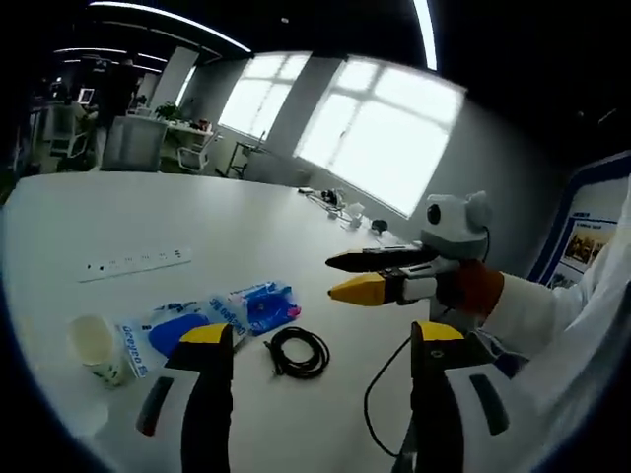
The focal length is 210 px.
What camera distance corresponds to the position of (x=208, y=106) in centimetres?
374.7

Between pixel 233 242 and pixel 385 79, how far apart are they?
271.5 cm

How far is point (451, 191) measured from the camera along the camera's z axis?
1839mm

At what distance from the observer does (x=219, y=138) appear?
8.939ft

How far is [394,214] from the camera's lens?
218.3cm

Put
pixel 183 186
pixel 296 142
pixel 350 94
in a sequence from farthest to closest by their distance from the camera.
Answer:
pixel 296 142 → pixel 350 94 → pixel 183 186

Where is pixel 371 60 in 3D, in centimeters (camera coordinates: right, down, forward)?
(68.0, -240.1, 206.3)

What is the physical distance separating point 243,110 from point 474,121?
3755 mm

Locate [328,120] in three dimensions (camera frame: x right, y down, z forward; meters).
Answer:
(0.091, -1.514, 2.477)

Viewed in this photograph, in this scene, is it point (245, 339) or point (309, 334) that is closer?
point (245, 339)

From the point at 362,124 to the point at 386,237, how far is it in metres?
1.576

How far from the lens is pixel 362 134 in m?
2.284

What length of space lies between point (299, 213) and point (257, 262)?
0.567m

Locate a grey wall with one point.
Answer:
(513, 187)

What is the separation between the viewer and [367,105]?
2.201m

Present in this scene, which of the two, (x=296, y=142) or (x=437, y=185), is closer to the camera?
(x=437, y=185)

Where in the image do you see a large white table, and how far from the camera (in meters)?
(148, 232), 0.388 meters

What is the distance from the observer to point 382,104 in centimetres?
211.1

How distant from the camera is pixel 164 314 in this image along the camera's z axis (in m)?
0.250
